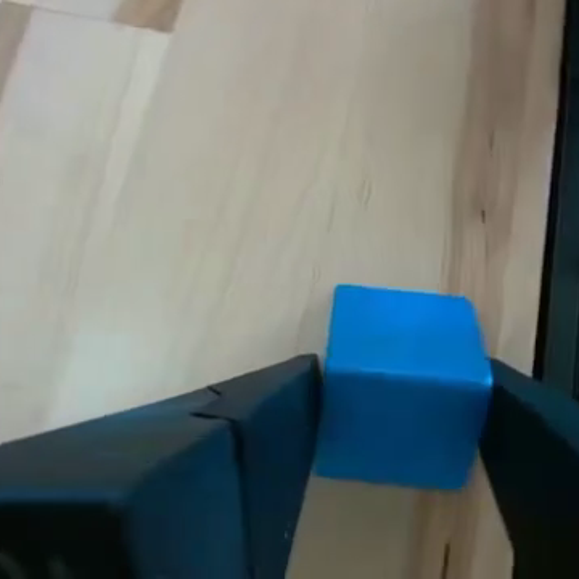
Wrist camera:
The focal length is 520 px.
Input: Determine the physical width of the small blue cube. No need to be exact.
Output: 3 cm
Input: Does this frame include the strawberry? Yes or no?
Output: no
